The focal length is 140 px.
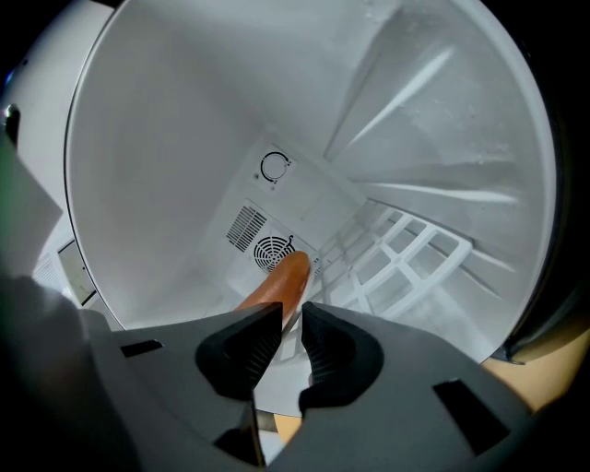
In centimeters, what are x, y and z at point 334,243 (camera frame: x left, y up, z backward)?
(-5.9, -1.4, -19.9)

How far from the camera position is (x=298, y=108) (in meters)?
0.080

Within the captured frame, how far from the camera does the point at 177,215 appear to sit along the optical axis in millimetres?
146

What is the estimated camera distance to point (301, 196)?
8.30 inches

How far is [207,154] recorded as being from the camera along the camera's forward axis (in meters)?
0.127

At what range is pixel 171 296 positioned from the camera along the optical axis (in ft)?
0.697

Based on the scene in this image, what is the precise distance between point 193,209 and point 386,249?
23.4 centimetres

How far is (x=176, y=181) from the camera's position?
0.112m

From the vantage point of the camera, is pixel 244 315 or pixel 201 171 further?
pixel 201 171

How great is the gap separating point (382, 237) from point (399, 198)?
0.120 feet

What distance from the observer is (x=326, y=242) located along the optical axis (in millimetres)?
229

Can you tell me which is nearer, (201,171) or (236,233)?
(201,171)

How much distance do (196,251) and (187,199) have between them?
0.163m

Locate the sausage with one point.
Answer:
(277,286)

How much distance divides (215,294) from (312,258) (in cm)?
24.0

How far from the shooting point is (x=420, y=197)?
0.063 m

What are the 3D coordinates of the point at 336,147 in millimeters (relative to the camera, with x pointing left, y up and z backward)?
(-36, 73, -103)

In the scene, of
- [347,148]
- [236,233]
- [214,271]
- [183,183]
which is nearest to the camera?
[347,148]
